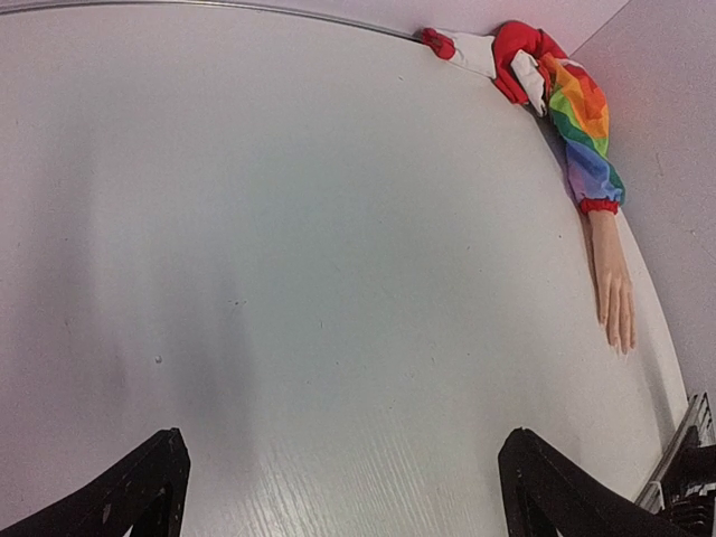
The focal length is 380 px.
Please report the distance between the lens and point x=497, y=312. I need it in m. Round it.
about 0.33 m
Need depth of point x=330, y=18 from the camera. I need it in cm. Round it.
about 44 cm
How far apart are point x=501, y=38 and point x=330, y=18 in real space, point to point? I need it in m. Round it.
about 0.30 m
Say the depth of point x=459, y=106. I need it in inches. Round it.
about 18 in
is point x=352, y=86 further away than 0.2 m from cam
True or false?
true
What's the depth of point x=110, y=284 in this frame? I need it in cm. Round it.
about 21 cm
